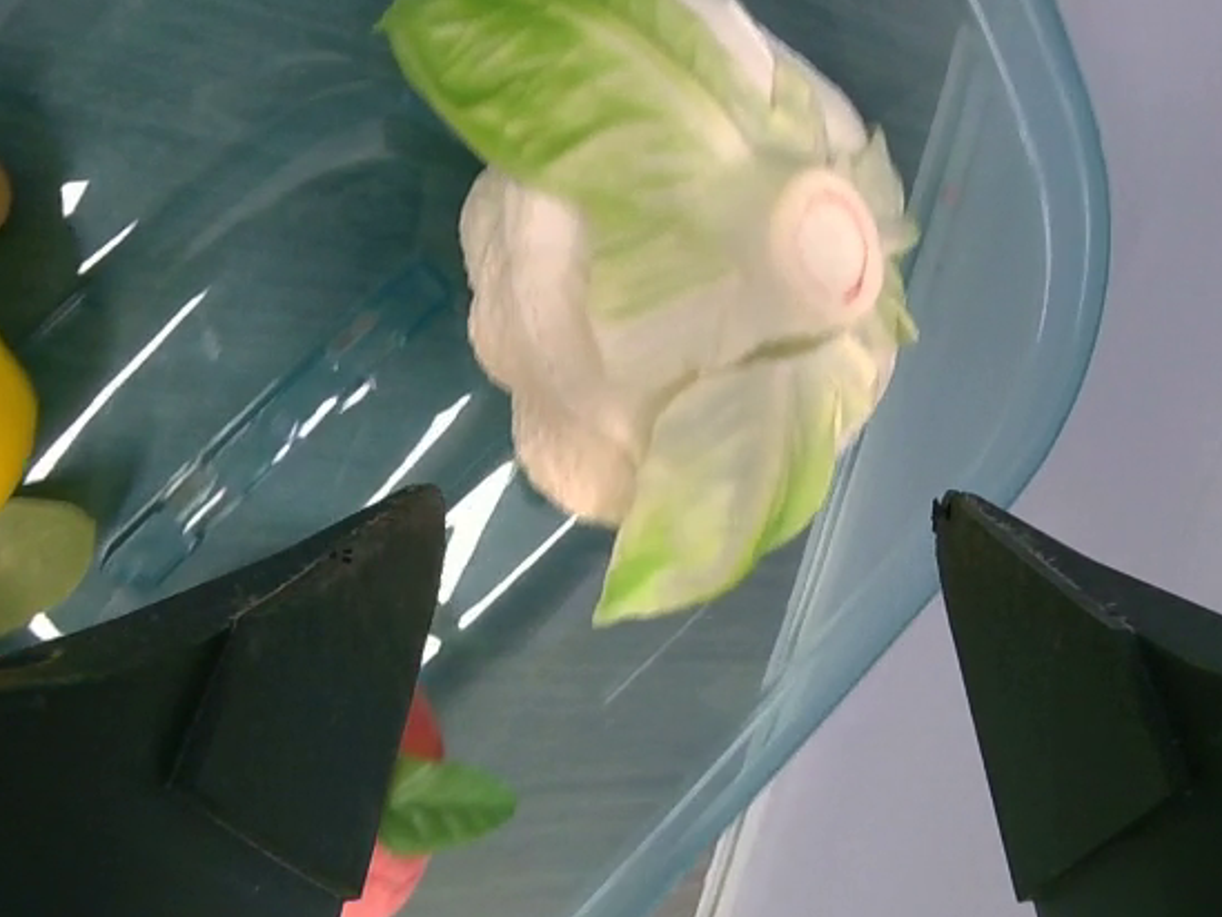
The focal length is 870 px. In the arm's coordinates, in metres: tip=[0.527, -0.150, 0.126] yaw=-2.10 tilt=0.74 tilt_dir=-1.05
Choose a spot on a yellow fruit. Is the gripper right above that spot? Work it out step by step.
Yellow fruit: at (10, 392)
Spot straight below the gripper: (647, 476)
Offset right in the image ≈ -0.107 m
Offset up in the image ≈ 0.016 m
Image right, in the arm's axes = (cos(yaw), sin(yaw)) = (cos(-2.10), sin(-2.10)) = (-0.505, -0.863)
Image up, in the arm's axes = (-sin(yaw), cos(yaw)) = (0.863, -0.505)
Move = offset right × image right + offset up × image up = -0.107 × (-0.505, -0.863) + 0.016 × (0.863, -0.505) = (0.068, 0.084) m
Goal = tip + move = (0.527, -0.150) + (0.068, 0.084) = (0.595, -0.066) m
Distance to move = √(0.068² + 0.084²) = 0.108 m
Lined up (within 0.02 m)? 0.108 ≥ 0.02, so no
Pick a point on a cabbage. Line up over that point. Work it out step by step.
Cabbage: at (686, 228)
Spot straight below the gripper: (647, 476)
Offset right in the image ≈ 0.010 m
Offset up in the image ≈ 0.046 m
Image right, in the arm's axes = (cos(yaw), sin(yaw)) = (cos(-2.10), sin(-2.10)) = (-0.505, -0.863)
Image up, in the arm's axes = (-sin(yaw), cos(yaw)) = (0.863, -0.505)
Move = offset right × image right + offset up × image up = 0.010 × (-0.505, -0.863) + 0.046 × (0.863, -0.505) = (0.035, -0.032) m
Goal = tip + move = (0.527, -0.150) + (0.035, -0.032) = (0.562, -0.182) m
Distance to move = √(0.035² + (-0.032)²) = 0.047 m
Lined up to begin with (within 0.02 m)? 0.047 ≥ 0.02, so no
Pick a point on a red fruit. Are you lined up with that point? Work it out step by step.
Red fruit: at (395, 873)
Spot straight below the gripper: (647, 476)
Offset right in the image ≈ -0.051 m
Offset up in the image ≈ -0.093 m
Image right, in the arm's axes = (cos(yaw), sin(yaw)) = (cos(-2.10), sin(-2.10)) = (-0.505, -0.863)
Image up, in the arm's axes = (-sin(yaw), cos(yaw)) = (0.863, -0.505)
Move = offset right × image right + offset up × image up = -0.051 × (-0.505, -0.863) + (-0.093) × (0.863, -0.505) = (-0.055, 0.091) m
Goal = tip + move = (0.527, -0.150) + (-0.055, 0.091) = (0.472, -0.059) m
Distance to move = √((-0.055)² + 0.091²) = 0.106 m
Lined up (within 0.02 m)? 0.106 ≥ 0.02, so no
